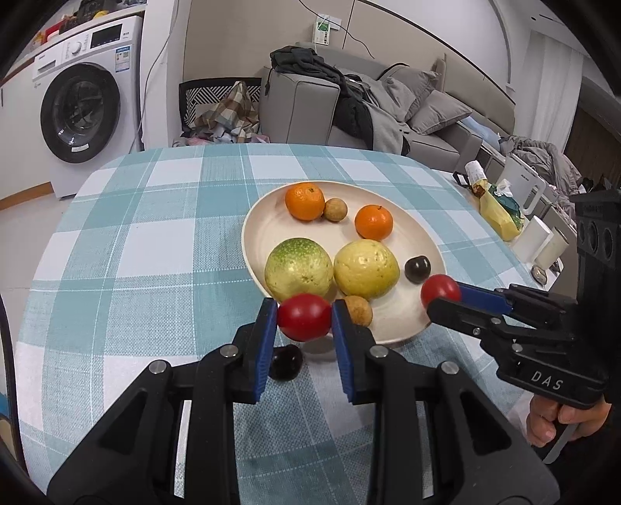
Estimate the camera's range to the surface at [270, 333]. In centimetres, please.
approximately 10cm

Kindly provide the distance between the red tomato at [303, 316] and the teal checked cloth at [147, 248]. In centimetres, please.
approximately 17cm

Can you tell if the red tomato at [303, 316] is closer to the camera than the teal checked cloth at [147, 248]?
yes

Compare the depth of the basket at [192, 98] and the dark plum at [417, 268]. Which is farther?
the basket

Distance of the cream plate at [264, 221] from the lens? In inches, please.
approximately 9in

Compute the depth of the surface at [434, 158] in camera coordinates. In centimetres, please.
approximately 116cm

